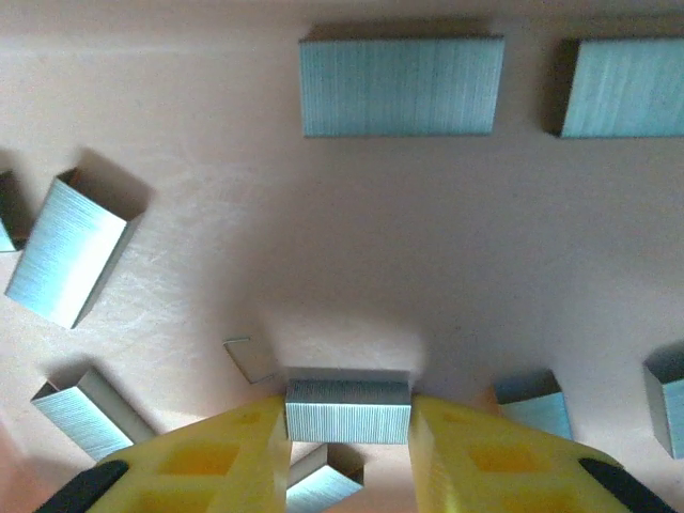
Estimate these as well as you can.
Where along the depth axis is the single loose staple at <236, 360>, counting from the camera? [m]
about 0.087 metres

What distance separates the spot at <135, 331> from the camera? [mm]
about 84 millimetres

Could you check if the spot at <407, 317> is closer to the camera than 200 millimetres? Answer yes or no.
yes

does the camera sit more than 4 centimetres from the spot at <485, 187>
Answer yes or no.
yes

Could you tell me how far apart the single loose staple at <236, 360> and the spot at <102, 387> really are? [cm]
about 3.1 centimetres

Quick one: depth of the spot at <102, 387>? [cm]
about 9.0 centimetres

